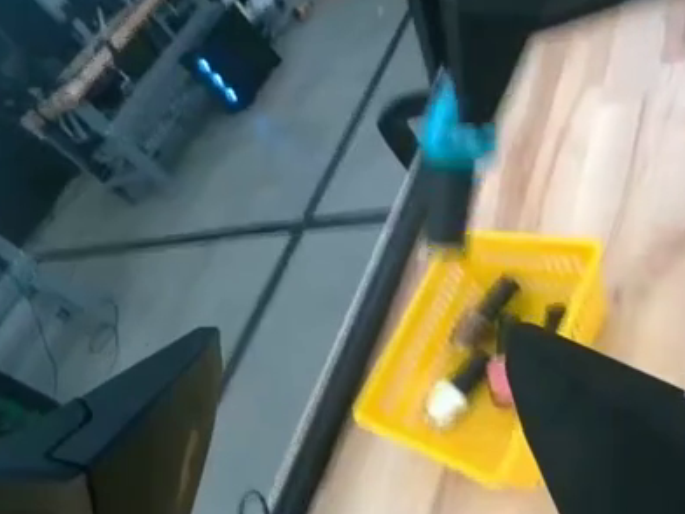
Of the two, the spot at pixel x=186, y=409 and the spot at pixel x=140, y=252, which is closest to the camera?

The spot at pixel x=186, y=409

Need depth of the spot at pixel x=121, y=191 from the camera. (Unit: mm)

4199 millimetres

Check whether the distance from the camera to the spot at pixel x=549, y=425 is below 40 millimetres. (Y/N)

N

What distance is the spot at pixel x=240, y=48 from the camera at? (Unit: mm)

3630 millimetres

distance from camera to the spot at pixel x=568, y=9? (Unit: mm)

579 millimetres

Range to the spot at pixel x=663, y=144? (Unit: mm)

421 millimetres

